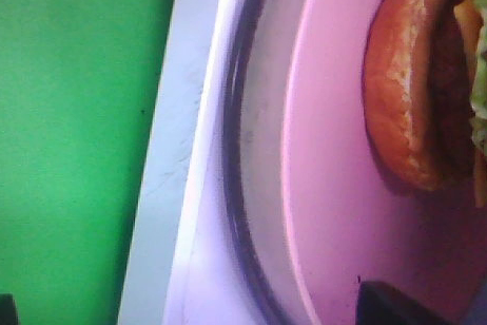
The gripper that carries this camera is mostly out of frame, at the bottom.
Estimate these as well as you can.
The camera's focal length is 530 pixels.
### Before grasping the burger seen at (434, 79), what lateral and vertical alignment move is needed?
Right: 10.4 cm, up: 3.6 cm.

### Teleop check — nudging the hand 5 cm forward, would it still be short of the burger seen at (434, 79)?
Yes.

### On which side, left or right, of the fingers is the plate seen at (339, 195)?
Right.

